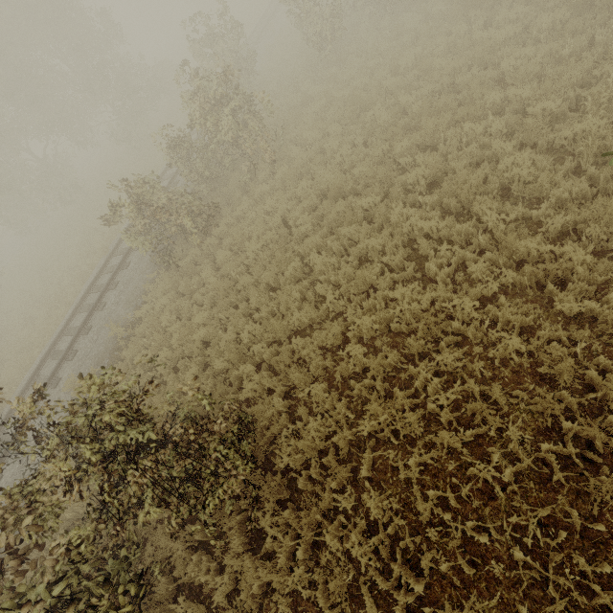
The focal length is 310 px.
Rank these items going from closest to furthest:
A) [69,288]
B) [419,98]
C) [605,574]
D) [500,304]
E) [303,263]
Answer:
1. [605,574]
2. [500,304]
3. [303,263]
4. [419,98]
5. [69,288]

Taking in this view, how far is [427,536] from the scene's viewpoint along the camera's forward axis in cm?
452

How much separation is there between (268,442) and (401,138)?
8868mm

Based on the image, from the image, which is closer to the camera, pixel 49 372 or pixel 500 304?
pixel 500 304

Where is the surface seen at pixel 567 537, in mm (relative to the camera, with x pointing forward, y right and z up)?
(3875, 3300, -2924)

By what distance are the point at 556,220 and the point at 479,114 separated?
167 inches

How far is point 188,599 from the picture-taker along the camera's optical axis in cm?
570

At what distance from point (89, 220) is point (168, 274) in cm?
1363

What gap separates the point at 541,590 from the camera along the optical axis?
12.3 feet

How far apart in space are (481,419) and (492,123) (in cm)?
734

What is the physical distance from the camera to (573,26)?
7.87 m

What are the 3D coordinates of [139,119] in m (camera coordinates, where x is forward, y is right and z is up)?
(22.36, -12.19, 13.66)

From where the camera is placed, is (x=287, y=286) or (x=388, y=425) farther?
(x=287, y=286)

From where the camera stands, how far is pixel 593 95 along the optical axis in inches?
245

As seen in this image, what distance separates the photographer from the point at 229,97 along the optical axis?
1179 cm

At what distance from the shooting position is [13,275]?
22.8 meters

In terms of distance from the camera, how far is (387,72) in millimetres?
11484

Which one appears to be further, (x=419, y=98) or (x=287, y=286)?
(x=419, y=98)

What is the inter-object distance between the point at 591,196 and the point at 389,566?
743cm

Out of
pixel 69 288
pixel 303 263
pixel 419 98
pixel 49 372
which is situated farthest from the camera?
pixel 69 288

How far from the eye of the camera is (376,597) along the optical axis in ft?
14.6

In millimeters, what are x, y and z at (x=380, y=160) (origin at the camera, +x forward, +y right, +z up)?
(9312, 2255, 4438)
